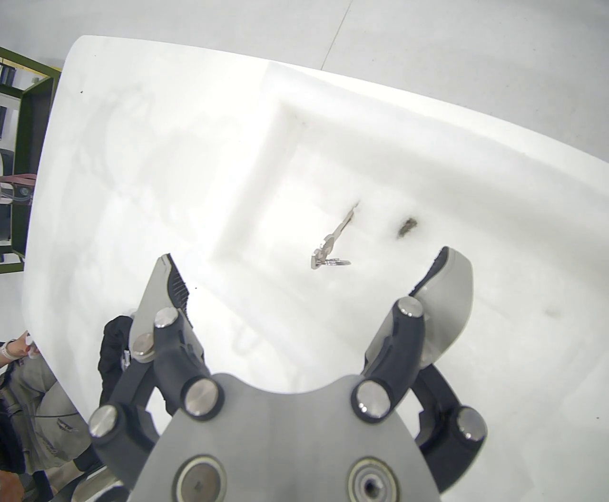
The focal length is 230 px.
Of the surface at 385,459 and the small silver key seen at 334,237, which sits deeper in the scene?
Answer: the small silver key seen at 334,237
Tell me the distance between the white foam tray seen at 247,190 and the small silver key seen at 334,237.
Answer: approximately 0.080 meters
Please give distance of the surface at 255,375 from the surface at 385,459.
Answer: approximately 0.195 meters
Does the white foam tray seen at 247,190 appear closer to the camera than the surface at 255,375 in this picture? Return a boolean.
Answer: true
